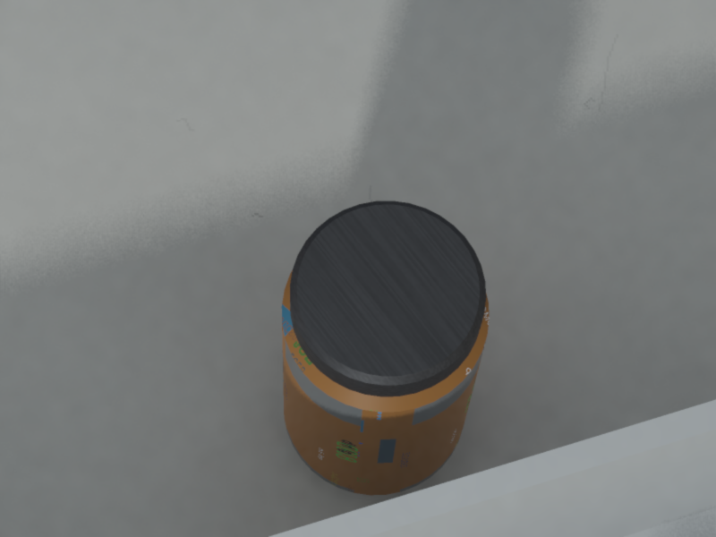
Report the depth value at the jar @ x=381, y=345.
59.2 cm.
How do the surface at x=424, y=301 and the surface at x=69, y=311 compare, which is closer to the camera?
The surface at x=424, y=301.
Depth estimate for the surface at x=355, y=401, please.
60.5 cm.
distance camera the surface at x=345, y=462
66.3 cm.
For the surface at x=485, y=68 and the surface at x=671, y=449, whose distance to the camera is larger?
The surface at x=485, y=68.
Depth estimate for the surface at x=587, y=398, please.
71.5 cm.
